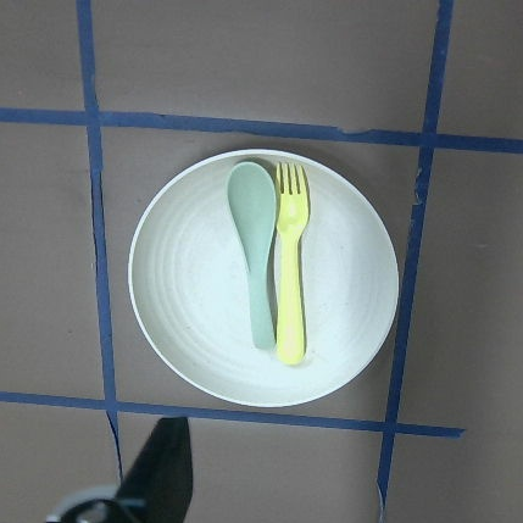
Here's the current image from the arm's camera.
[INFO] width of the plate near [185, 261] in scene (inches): 8
